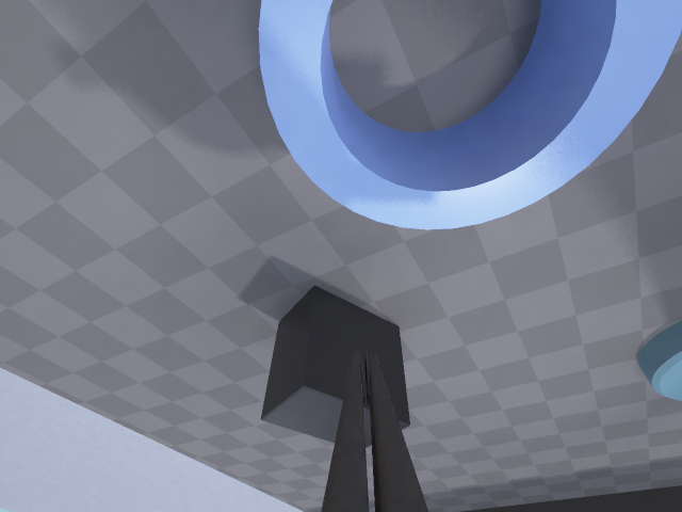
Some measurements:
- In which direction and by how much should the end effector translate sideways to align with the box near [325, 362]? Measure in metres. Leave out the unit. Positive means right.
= -0.016
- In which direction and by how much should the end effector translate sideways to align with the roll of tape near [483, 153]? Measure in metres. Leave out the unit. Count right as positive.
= 0.045
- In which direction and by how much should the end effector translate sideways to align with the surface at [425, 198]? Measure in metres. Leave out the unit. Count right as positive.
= 0.022
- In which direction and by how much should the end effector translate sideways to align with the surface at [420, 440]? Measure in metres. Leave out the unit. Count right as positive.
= 0.073
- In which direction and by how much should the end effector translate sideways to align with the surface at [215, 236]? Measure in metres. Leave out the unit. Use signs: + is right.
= -0.077
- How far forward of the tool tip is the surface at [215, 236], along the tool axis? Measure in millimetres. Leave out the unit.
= 88
